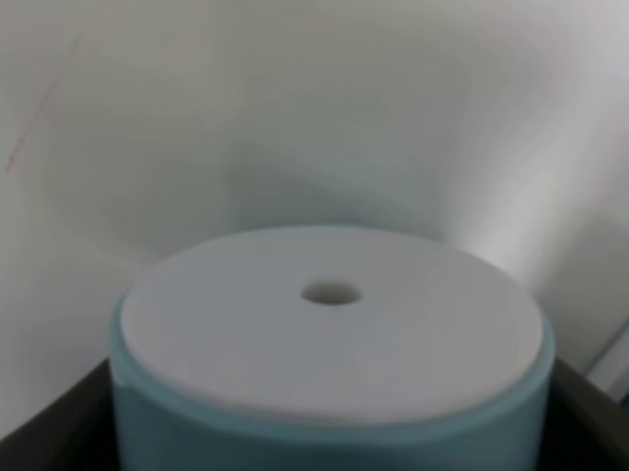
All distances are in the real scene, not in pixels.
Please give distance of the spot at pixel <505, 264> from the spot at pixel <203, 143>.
~8.0 cm

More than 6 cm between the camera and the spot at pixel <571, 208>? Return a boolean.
true

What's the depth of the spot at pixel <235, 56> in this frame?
~13.2 cm

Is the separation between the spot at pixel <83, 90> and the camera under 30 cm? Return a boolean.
true

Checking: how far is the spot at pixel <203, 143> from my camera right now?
~13.9 cm

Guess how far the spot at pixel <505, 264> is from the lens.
~15.0 cm

